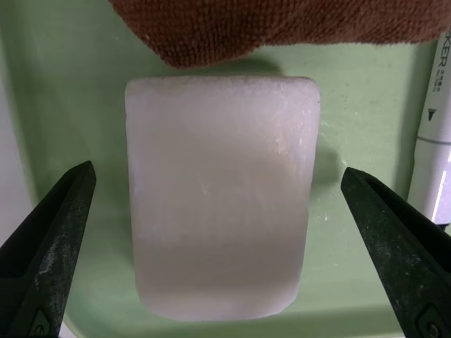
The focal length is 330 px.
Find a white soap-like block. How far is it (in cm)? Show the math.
Location: (221, 130)
Opposite edges: (130, 198), (308, 198)
Size in the image = 308 − 130 = 178 px
Real size ≈ 5.6 cm
Distance from the camera = focal length × real size ÷ size in the image = 330 × 5.6 ÷ 178 = 10.4 cm
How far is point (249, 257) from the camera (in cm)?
10.9
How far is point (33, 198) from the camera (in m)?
0.124
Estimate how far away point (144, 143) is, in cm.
9.5
